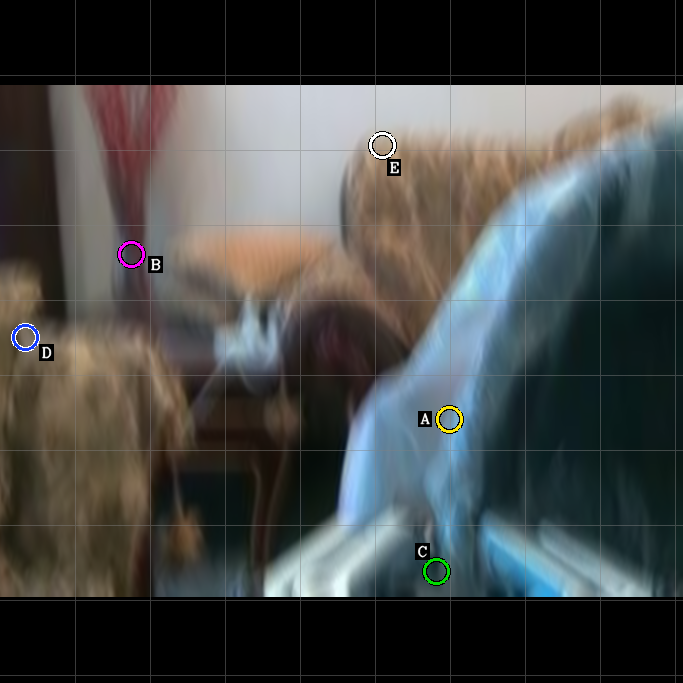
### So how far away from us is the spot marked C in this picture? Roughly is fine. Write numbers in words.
sixteen centimetres

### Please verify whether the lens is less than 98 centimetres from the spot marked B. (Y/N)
N

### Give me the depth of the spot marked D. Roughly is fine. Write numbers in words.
one hundred fourteen centimetres

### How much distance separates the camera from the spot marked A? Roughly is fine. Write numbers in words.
seventeen centimetres

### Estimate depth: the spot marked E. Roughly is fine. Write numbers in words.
two hundred seven centimetres

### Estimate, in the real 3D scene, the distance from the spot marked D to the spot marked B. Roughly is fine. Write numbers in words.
one hundred fifteen centimetres

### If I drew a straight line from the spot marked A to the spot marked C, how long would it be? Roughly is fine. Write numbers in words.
three centimetres

